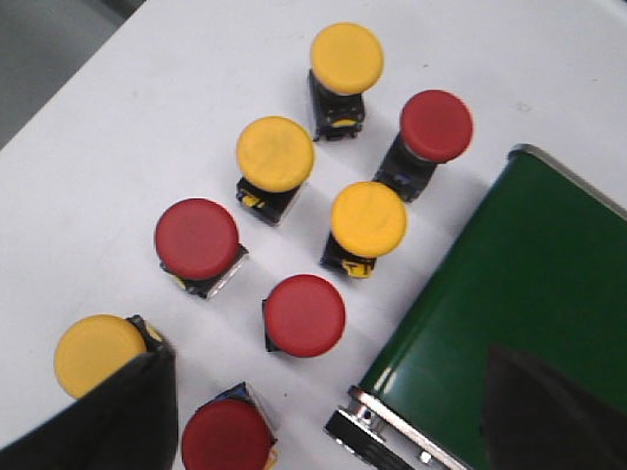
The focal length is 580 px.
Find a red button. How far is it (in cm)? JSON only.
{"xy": [304, 309], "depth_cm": 26.7}
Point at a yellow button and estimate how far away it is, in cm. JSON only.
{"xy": [275, 148], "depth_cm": 28.2}
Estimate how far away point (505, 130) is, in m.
0.379
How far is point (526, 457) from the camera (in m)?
0.102
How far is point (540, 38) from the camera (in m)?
0.395
